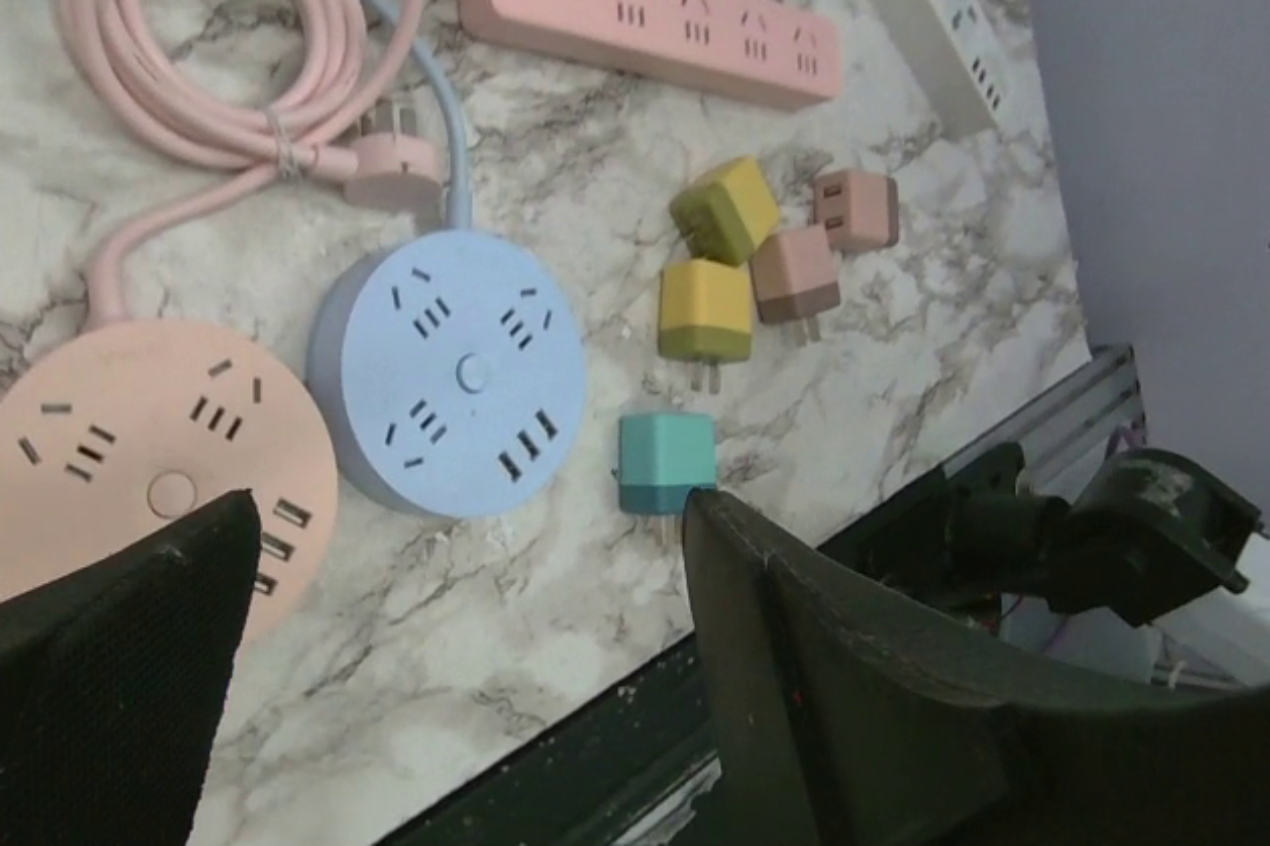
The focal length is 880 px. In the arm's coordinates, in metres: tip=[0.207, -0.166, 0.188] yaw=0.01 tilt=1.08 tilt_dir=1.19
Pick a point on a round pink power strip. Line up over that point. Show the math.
Round pink power strip: at (162, 416)
Going straight down, the gripper lands at: (181, 487)
Offset right in the picture ≈ -0.014 m
Offset up in the picture ≈ 0.022 m
Picture right, in the arm's axes = (cos(yaw), sin(yaw)) = (cos(0.01), sin(0.01)) = (1.000, 0.010)
Picture up, in the arm's axes = (-sin(yaw), cos(yaw)) = (-0.010, 1.000)
Move = offset right × picture right + offset up × picture up = -0.014 × (1.000, 0.010) + 0.022 × (-0.010, 1.000) = (-0.014, 0.022) m
New position = tip + move = (0.207, -0.166) + (-0.014, 0.022) = (0.193, -0.144) m
Distance to move = √((-0.014)² + 0.022²) = 0.026 m
Lined up before the move (within 0.02 m)? 0.026 ≥ 0.02, so no
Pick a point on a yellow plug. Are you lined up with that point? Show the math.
Yellow plug: at (703, 287)
Going straight down, the gripper lands at: (181, 487)
Offset right in the picture ≈ 0.226 m
Offset up in the picture ≈ 0.088 m
Picture right, in the arm's axes = (cos(yaw), sin(yaw)) = (cos(0.01), sin(0.01)) = (1.000, 0.010)
Picture up, in the arm's axes = (-sin(yaw), cos(yaw)) = (-0.010, 1.000)
Move = offset right × picture right + offset up × picture up = 0.226 × (1.000, 0.010) + 0.088 × (-0.010, 1.000) = (0.225, 0.090) m
New position = tip + move = (0.207, -0.166) + (0.225, 0.090) = (0.432, -0.076) m
Distance to move = √(0.225² + 0.090²) = 0.242 m
Lined up (within 0.02 m)? 0.242 ≥ 0.02, so no
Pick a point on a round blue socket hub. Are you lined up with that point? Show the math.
Round blue socket hub: at (449, 368)
Going straight down, the gripper lands at: (181, 487)
Offset right in the picture ≈ 0.086 m
Offset up in the picture ≈ 0.042 m
Picture right, in the arm's axes = (cos(yaw), sin(yaw)) = (cos(0.01), sin(0.01)) = (1.000, 0.010)
Picture up, in the arm's axes = (-sin(yaw), cos(yaw)) = (-0.010, 1.000)
Move = offset right × picture right + offset up × picture up = 0.086 × (1.000, 0.010) + 0.042 × (-0.010, 1.000) = (0.086, 0.043) m
New position = tip + move = (0.207, -0.166) + (0.086, 0.043) = (0.293, -0.123) m
Distance to move = √(0.086² + 0.043²) = 0.096 m
Lined up (within 0.02 m)? 0.096 ≥ 0.02, so no
